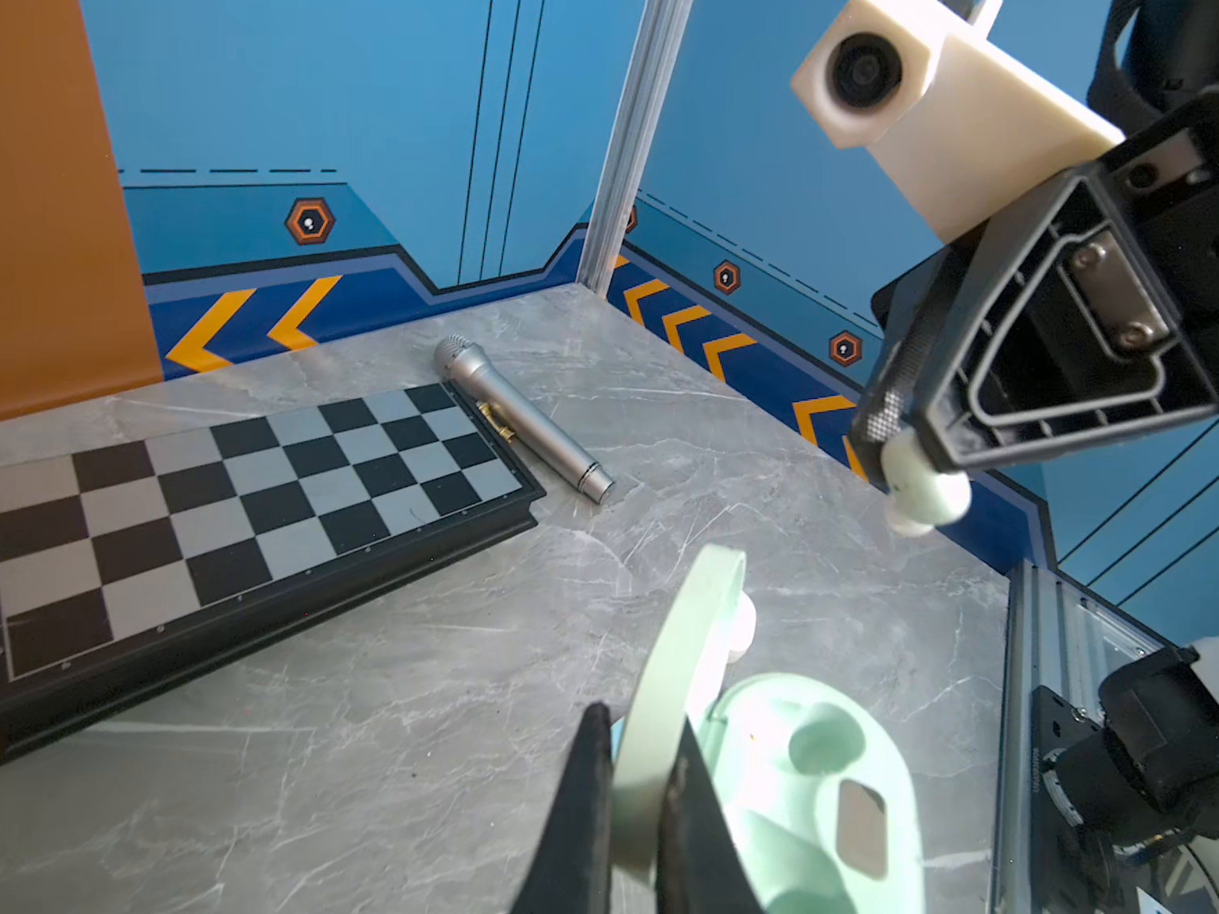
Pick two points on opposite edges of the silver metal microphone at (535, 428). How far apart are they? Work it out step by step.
Real span: about 22.8 cm
Edge pixels: (440, 342), (607, 493)
Span in the image = sqrt((607 - 440)^2 + (493 - 342)^2) = 225 px
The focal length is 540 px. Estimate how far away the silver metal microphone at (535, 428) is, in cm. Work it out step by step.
Distance = focal length * real span / span in the image = 540 * 22.8 / 225 = 54.7 cm
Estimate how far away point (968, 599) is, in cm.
58.6
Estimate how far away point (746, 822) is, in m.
0.097
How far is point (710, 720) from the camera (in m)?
0.104
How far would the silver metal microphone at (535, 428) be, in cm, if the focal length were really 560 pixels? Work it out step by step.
Distance = focal length * real span / span in the image = 560 * 22.8 / 225 = 56.7 cm
